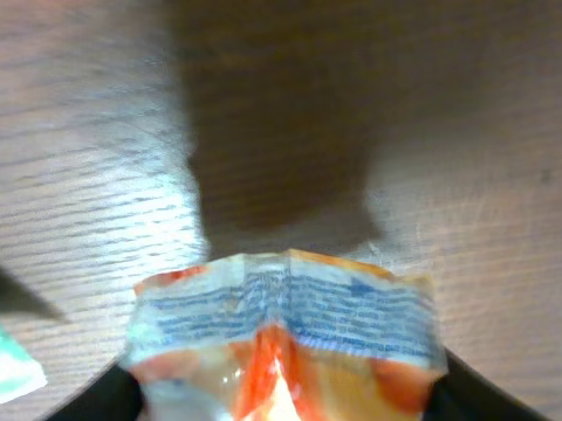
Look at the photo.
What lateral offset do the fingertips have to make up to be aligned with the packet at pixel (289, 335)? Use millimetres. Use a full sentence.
Compared with the fingertips, the packet at pixel (289, 335) sits off to the side by 3 mm to the right.
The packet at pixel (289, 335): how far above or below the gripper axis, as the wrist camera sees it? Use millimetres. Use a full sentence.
In tool coordinates, the vertical delta from the gripper's pointing axis to the packet at pixel (289, 335) is 25 mm up.
